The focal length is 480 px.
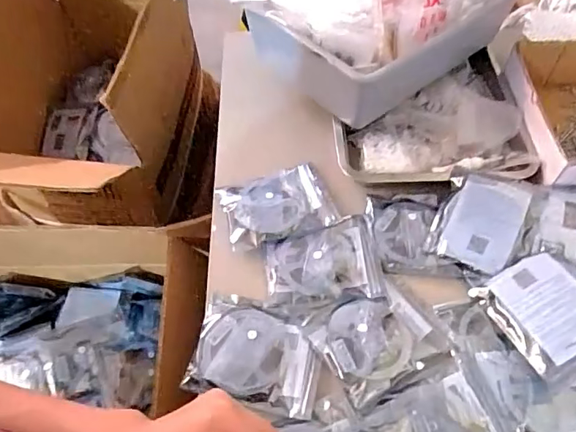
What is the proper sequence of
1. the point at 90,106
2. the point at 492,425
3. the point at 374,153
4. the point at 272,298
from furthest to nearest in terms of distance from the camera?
1. the point at 90,106
2. the point at 374,153
3. the point at 272,298
4. the point at 492,425

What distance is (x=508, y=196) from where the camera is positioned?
61.0cm

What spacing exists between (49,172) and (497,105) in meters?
0.71

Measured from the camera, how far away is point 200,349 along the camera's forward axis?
1.839 ft

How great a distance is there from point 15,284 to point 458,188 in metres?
0.75

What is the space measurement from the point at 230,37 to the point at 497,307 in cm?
63.5

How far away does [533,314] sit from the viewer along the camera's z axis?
1.769 feet

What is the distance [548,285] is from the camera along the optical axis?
0.55 m

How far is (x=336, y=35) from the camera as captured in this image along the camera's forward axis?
2.003ft

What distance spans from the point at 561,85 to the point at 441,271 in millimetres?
435

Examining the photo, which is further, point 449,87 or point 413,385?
point 449,87

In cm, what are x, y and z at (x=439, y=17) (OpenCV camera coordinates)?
(21.5, -28.2, 66.4)

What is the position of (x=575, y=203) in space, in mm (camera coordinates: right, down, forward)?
(380, -16, 609)

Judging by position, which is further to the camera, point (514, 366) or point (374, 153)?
point (374, 153)

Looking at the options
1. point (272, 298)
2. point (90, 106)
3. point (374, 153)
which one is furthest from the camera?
point (90, 106)

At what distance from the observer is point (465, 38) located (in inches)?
27.19

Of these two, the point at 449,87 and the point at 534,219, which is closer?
the point at 534,219

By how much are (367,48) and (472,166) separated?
232 mm

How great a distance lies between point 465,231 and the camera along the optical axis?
2.012 feet

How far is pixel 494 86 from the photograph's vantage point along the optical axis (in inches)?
31.35

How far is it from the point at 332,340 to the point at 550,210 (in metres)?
0.34

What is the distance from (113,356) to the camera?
2.593 feet

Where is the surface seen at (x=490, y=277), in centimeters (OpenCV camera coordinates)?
(25.9, 7.8, 59.5)
